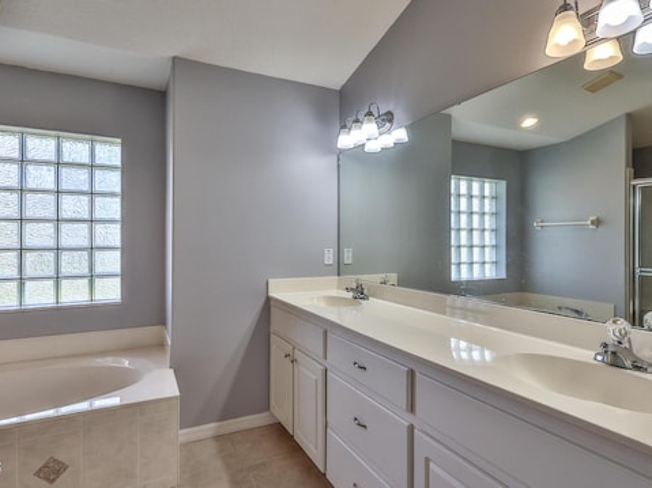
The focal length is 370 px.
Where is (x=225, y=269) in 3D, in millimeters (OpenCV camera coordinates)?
(-643, 166, 2429)

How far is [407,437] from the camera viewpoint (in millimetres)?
1231

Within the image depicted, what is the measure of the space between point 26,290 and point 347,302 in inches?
81.8

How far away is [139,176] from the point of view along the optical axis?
9.03ft

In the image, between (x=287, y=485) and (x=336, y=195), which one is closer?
(x=287, y=485)

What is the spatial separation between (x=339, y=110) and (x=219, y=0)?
1089 mm

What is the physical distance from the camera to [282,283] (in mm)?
2583

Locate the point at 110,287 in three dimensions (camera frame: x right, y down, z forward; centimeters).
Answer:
(-152, 31, 272)

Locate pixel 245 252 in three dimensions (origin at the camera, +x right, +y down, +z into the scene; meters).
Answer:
(-0.53, 0.05, 2.48)

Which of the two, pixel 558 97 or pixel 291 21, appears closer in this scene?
pixel 558 97

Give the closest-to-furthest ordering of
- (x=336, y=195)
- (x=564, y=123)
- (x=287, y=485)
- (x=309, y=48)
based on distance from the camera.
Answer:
(x=564, y=123)
(x=287, y=485)
(x=309, y=48)
(x=336, y=195)

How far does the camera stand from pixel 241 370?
8.14 feet

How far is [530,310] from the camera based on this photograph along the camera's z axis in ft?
4.72

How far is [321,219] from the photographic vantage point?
271 cm

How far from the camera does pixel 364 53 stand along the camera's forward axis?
7.95 ft

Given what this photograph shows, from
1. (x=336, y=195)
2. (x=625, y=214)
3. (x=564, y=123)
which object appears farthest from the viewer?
(x=336, y=195)

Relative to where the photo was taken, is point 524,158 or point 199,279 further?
point 199,279

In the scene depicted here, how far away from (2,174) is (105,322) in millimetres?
1131

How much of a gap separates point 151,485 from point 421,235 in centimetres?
187

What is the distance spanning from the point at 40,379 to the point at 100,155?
4.90 feet

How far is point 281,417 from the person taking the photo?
234 cm

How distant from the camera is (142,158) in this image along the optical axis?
276cm

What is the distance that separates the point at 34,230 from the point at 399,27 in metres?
2.64
